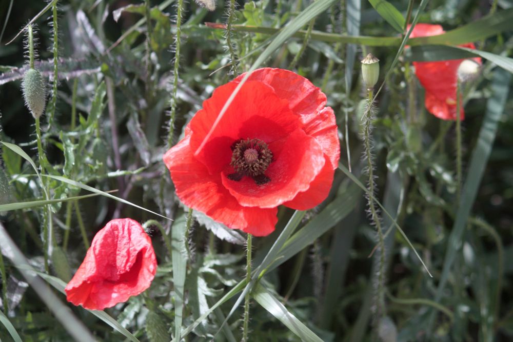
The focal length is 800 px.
(1) What depth does the camera see the flower stem at (371, 202) at?
1: 70.7 cm
2: 33.3 cm
Solution: 2
(2) In this picture, how far from the camera is the large red poppy bloom at (257, 152)?
1: 70.9 cm
2: 33.4 cm
Solution: 2
(3) How far apart, point to point, are the large red poppy bloom at (257, 152) and the flower stem at (371, 202)?
1: 23.9 cm
2: 14.3 cm
3: 8.6 cm
4: 5.2 cm
Solution: 4
(4) What's the distance to the broad green leaf blade at (476, 169) from the camera position?
1: 24.7 cm
2: 14.8 cm
3: 41.0 cm
4: 8.9 cm
Solution: 3
(5) Report the depth value at the spot at pixel (270, 126).
1: 7.8 cm
2: 12.5 cm
3: 32.6 cm
4: 20.2 cm
Solution: 3
